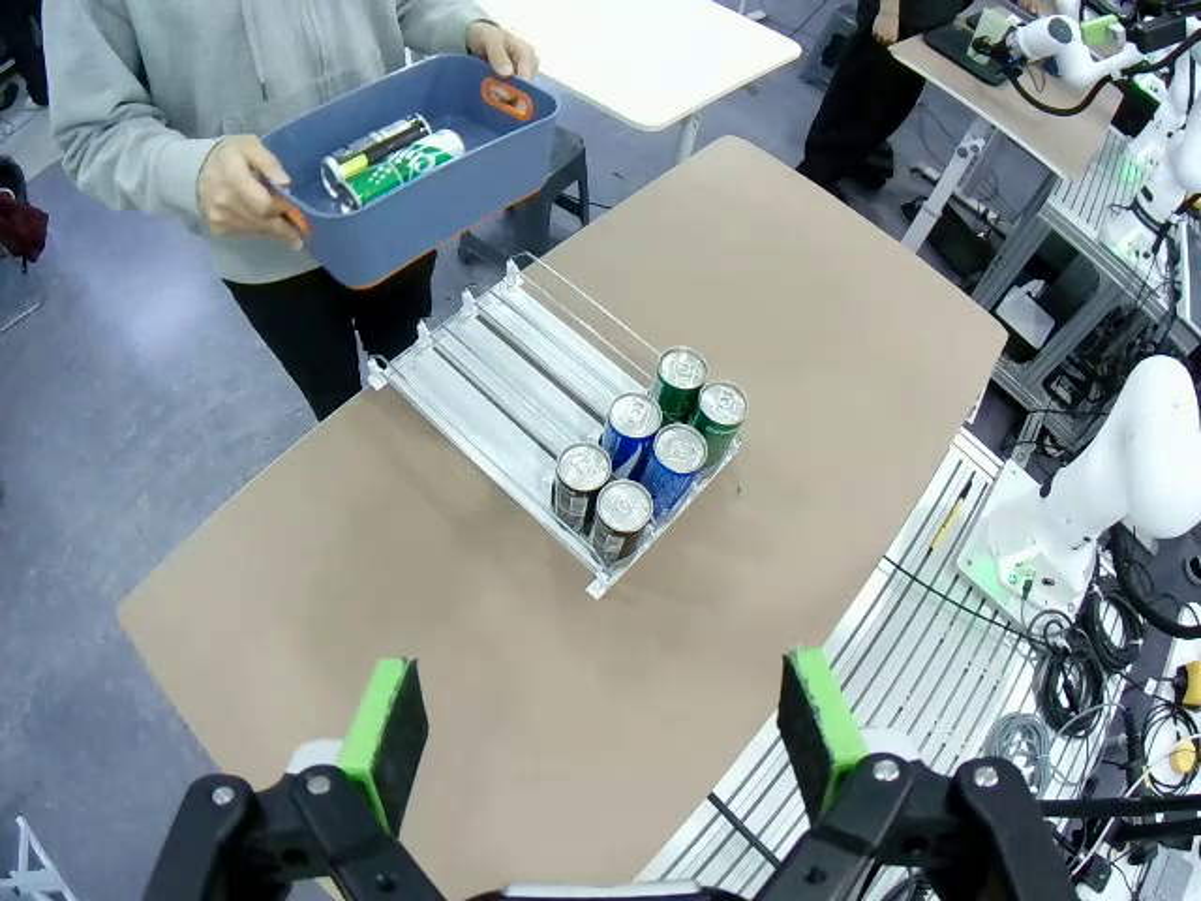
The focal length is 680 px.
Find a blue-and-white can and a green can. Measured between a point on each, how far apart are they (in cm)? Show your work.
Blue-and-white can: at (678, 458), depth ≈ 62.3 cm
Green can: at (719, 417), depth ≈ 64.8 cm
Gap across the image ≈ 5.9 cm
Depth gap = 64.8 - 62.3 = 2.5 cm
Straight-line distance = √(gap across the image² + depth gap²) = √(5.9² + 2.5²) = 6.4 cm
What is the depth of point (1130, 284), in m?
1.34
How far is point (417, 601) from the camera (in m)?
0.68
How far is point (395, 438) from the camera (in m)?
0.75
